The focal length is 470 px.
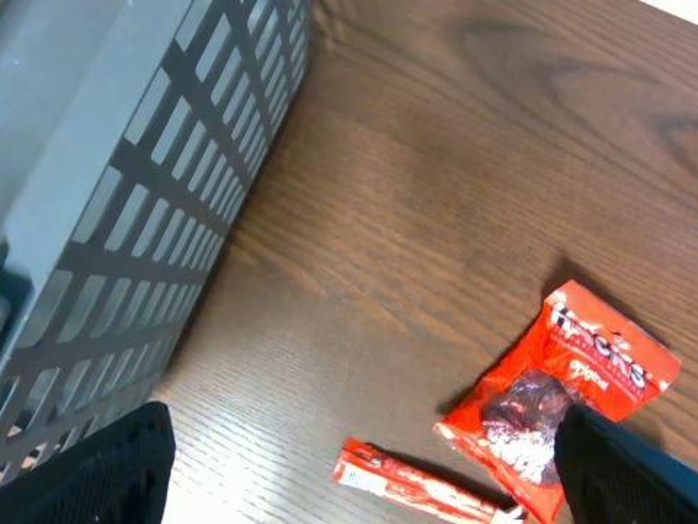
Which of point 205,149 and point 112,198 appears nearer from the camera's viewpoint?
point 112,198

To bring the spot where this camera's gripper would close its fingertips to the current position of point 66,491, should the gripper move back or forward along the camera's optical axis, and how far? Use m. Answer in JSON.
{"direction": "back", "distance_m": 0.029}

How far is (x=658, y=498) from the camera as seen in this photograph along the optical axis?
6.3 cm

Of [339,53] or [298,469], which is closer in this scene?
[298,469]

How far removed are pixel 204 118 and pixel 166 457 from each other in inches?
5.80

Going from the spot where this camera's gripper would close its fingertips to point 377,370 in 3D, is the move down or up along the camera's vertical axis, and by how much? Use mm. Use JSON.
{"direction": "down", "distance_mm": 52}

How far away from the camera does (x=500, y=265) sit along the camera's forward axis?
1.257ft

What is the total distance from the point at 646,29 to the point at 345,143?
0.941 ft

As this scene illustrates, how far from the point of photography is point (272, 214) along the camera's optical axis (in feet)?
1.274

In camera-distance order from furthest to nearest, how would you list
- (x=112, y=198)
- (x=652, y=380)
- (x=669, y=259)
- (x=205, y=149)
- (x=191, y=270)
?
(x=669, y=259), (x=652, y=380), (x=191, y=270), (x=205, y=149), (x=112, y=198)

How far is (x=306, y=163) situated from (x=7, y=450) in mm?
285

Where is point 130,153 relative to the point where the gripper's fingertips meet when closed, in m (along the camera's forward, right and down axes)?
(0.061, -0.073, -0.069)

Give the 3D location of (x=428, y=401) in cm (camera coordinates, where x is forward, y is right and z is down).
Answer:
(37.1, 6.3, 11.0)

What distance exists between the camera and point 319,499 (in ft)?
1.193

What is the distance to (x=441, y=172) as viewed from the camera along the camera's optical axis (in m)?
0.392

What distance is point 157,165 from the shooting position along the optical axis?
0.590 ft

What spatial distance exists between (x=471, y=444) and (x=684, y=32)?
0.401 meters

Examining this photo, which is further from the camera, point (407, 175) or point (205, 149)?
point (407, 175)

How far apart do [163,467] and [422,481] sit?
29.8 cm

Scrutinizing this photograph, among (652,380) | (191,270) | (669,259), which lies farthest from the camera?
(669,259)

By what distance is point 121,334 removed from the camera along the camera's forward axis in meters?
0.219

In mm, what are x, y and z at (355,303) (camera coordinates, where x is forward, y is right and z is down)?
(380, 5, 33)

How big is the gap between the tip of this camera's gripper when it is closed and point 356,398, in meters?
0.286

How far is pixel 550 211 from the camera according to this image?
0.388 meters

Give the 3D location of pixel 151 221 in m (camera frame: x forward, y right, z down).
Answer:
(0.198, -0.082, -0.017)

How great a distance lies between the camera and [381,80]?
40.1 centimetres

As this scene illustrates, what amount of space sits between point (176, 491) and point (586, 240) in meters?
0.383
